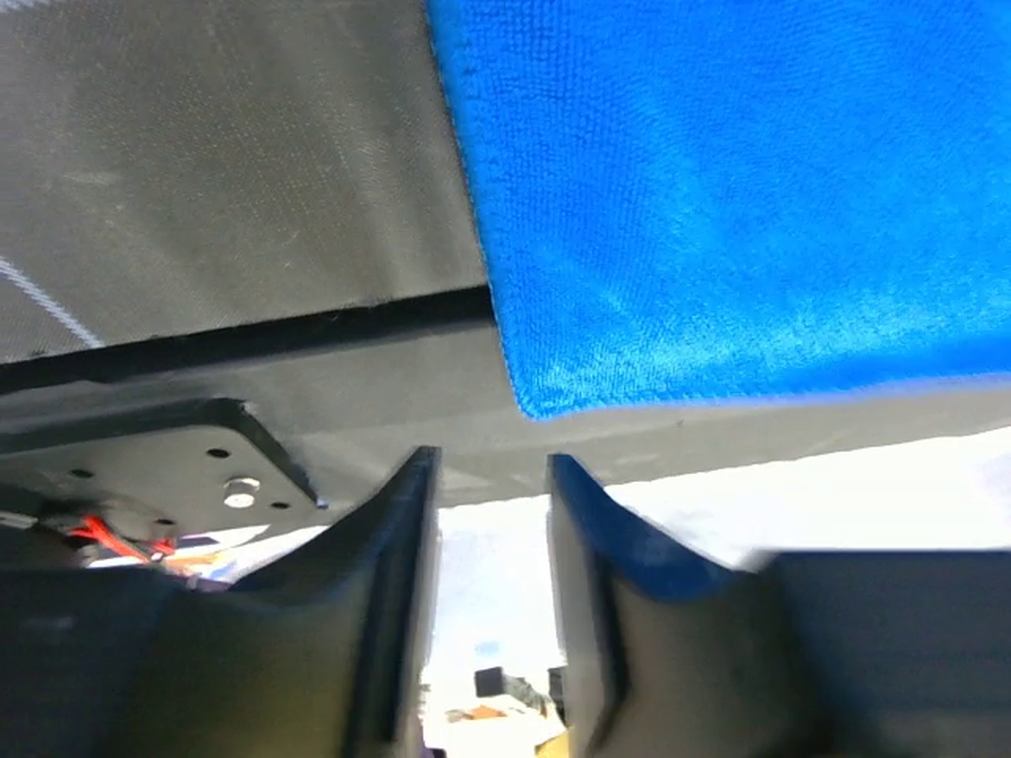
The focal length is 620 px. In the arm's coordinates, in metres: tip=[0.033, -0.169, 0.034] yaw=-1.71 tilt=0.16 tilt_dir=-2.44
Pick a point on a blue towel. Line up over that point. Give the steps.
Blue towel: at (743, 198)
Where the gripper would land: (481, 364)
Offset right in the picture ≈ 0.053 m
Offset up in the picture ≈ 0.053 m
Picture right, in the arm's axes = (cos(yaw), sin(yaw)) = (cos(-1.71), sin(-1.71)) = (-0.139, -0.990)
Picture up, in the arm's axes = (-sin(yaw), cos(yaw)) = (0.990, -0.139)
Move = offset right × picture right + offset up × picture up = 0.053 × (-0.139, -0.990) + 0.053 × (0.990, -0.139) = (0.045, -0.060) m
New position = tip + move = (0.033, -0.169) + (0.045, -0.060) = (0.078, -0.229) m
Length of the move = √(0.045² + (-0.060)²) = 0.075 m
Lined up before the move (within 0.02 m)? 0.075 ≥ 0.02, so no
